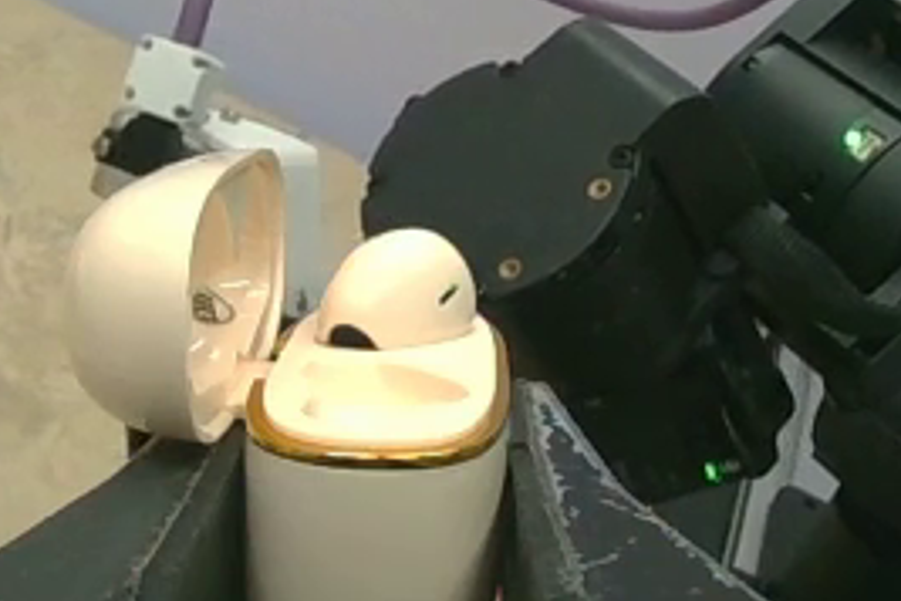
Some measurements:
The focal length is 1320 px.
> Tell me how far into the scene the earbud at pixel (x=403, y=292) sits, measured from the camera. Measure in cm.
13.1 centimeters
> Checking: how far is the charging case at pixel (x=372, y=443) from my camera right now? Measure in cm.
10.7 centimeters
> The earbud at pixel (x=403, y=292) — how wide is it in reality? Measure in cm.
1.5 centimeters
